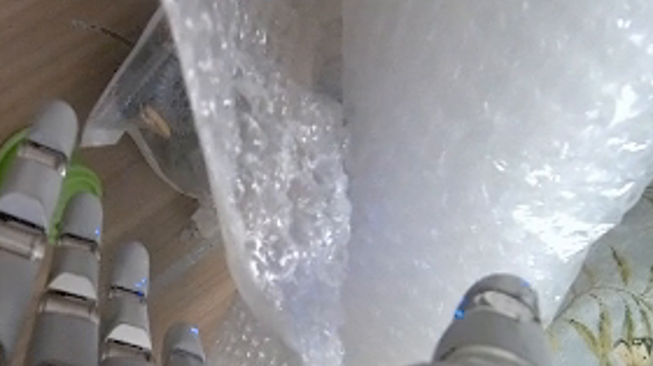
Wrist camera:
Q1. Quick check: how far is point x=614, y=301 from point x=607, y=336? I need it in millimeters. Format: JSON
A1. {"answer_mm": 45}

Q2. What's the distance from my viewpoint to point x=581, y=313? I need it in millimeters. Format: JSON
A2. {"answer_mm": 692}

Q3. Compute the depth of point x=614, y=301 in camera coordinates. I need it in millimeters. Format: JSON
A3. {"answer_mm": 709}

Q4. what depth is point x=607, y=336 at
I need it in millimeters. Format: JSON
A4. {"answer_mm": 683}

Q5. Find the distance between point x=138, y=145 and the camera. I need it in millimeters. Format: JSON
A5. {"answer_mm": 276}

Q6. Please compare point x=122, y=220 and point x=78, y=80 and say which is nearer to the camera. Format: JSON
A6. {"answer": "point x=78, y=80"}

